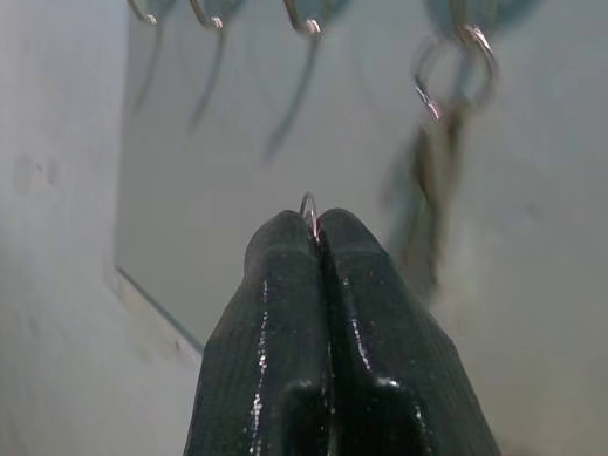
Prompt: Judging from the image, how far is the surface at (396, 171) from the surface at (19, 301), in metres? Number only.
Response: 0.560

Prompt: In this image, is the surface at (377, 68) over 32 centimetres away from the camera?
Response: no

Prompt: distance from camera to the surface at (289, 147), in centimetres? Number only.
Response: 18.2

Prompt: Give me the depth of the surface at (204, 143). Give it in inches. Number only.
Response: 8.9

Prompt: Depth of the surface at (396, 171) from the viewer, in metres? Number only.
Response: 0.146

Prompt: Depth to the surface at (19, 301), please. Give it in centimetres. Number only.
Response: 55.4

